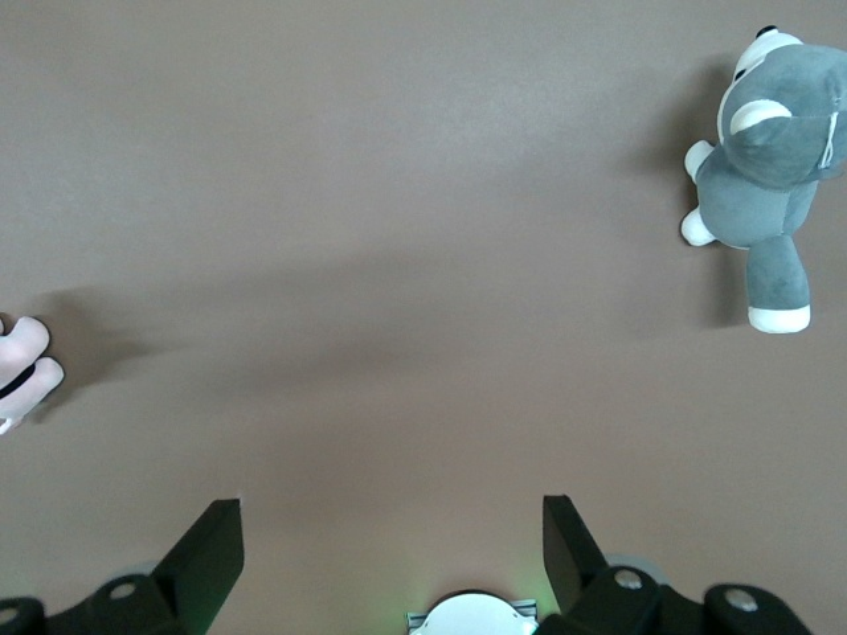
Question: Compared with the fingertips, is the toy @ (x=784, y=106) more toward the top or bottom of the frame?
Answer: The toy @ (x=784, y=106) is closer to the top edge than the fingertips.

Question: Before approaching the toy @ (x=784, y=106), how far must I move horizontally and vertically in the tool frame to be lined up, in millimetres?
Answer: Shift 297 mm to the right and 200 mm up.

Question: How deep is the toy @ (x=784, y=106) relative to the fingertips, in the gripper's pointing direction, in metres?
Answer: Approximately 0.262 m.

